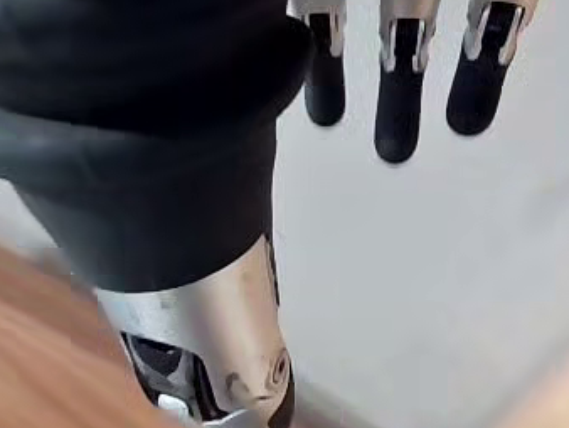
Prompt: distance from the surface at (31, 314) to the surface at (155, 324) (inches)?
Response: Looks like 14.3 in.

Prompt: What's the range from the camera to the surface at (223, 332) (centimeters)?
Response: 8.3 cm from the camera.

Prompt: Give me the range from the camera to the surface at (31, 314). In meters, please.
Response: Approximately 0.399 m.

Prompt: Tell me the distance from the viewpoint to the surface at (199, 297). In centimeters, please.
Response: I'd estimate 7.8 cm.

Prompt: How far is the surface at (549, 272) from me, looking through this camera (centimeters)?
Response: The surface at (549, 272) sits about 47.9 cm away.

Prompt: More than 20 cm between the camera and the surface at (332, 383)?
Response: yes

